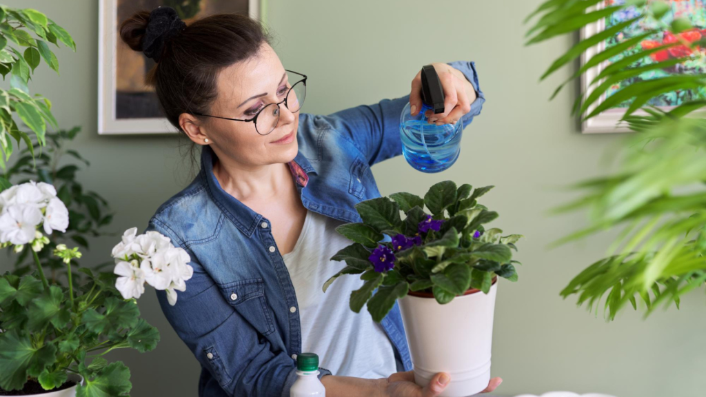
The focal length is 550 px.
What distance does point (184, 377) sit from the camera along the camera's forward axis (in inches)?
71.3

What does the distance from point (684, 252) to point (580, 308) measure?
888 millimetres

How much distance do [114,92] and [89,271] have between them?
93 cm

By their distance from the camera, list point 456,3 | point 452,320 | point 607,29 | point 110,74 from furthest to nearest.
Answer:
point 110,74
point 456,3
point 452,320
point 607,29

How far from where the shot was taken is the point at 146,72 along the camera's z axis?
5.67 feet

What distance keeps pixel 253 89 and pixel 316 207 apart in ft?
1.02

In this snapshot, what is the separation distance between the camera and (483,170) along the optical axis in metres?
1.50

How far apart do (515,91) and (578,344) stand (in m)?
0.69

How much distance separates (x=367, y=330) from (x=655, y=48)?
0.93 meters

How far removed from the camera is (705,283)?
4.17 feet

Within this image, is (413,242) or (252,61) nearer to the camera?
(413,242)

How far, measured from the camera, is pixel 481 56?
147 centimetres

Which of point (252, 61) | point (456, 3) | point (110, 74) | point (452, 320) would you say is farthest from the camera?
point (110, 74)

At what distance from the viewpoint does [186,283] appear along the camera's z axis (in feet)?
4.11

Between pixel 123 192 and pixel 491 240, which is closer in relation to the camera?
pixel 491 240

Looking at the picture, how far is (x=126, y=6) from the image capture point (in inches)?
68.4

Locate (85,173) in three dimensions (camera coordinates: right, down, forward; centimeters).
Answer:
(-90, -8, 184)

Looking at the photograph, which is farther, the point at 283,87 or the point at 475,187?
the point at 475,187

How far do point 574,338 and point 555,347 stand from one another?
6 cm

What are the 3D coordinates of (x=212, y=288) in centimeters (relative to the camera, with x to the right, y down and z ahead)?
(-33, 21, 128)

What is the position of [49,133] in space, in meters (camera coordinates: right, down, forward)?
(-1.01, -0.22, 1.84)

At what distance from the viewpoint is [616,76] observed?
0.65 m

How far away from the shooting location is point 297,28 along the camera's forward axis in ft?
5.26
